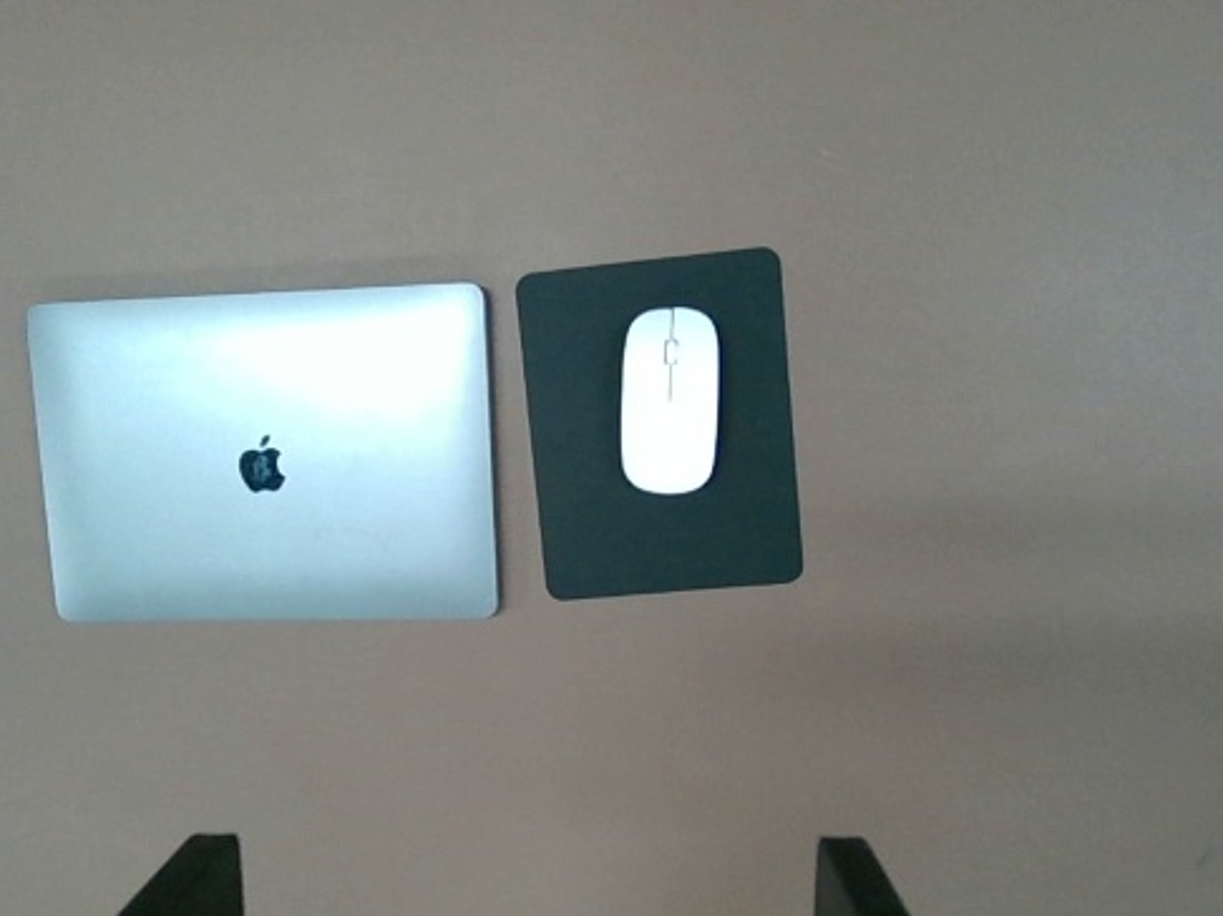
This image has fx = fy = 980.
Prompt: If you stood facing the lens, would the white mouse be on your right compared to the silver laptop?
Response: no

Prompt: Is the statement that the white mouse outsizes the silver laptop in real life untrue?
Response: yes

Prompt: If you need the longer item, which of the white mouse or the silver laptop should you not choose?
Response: the white mouse

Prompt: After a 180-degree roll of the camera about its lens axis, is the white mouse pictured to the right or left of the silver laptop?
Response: left

